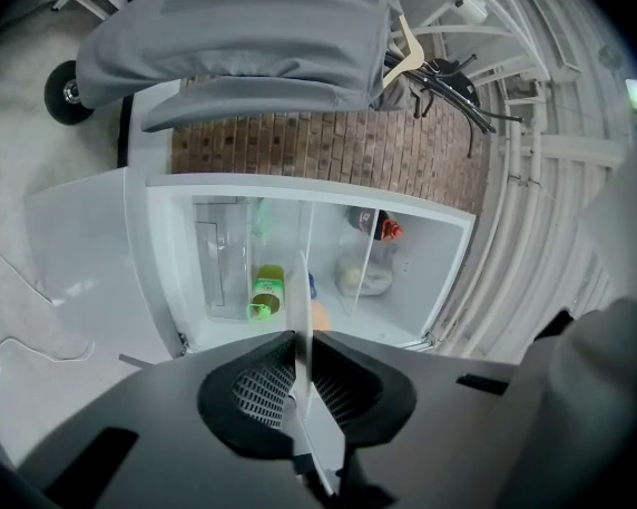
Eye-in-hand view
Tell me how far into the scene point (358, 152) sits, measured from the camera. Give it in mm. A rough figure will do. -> Around 767 millimetres.
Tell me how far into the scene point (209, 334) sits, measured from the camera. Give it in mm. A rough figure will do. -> Around 426 millimetres.
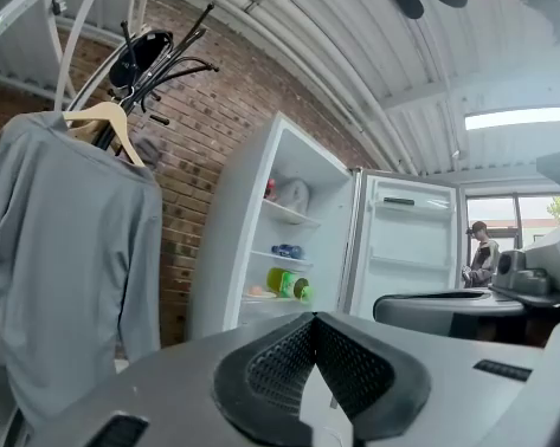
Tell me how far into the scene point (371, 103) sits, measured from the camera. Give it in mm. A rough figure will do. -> Around 1326 millimetres.
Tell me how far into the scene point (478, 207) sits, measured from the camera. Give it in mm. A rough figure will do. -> Around 1928 millimetres.
